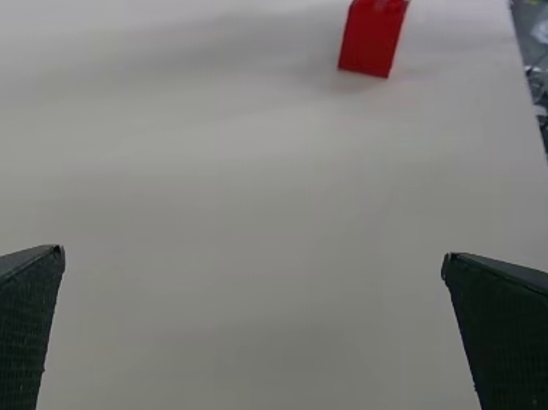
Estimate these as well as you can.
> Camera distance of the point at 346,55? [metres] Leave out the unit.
0.344
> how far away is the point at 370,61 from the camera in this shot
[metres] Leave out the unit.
0.342
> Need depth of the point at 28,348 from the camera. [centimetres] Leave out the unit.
7.9
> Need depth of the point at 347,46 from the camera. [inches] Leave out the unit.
13.5
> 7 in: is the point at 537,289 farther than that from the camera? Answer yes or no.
No.
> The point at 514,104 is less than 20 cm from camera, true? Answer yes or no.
No.
